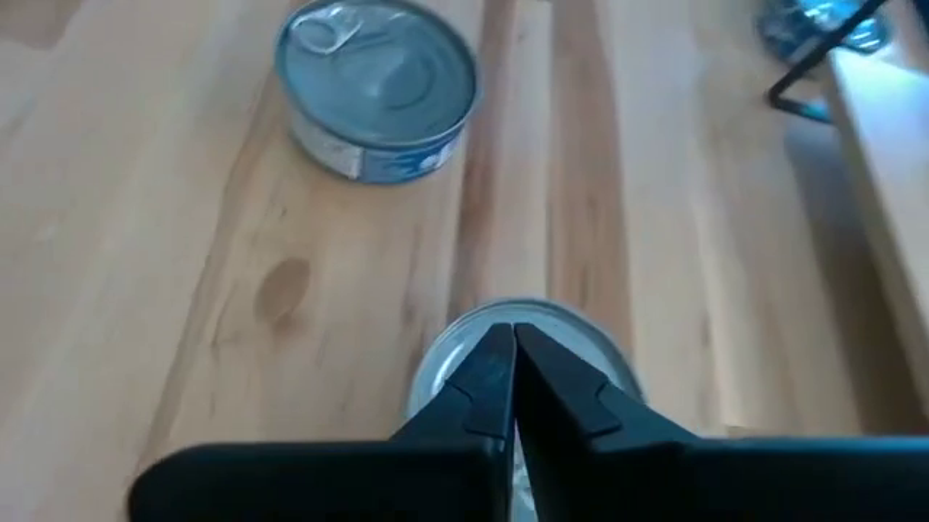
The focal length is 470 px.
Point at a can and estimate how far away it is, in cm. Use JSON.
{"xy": [375, 64], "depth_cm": 20.2}
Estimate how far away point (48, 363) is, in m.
0.154
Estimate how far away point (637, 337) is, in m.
0.217
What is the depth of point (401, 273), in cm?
20.0
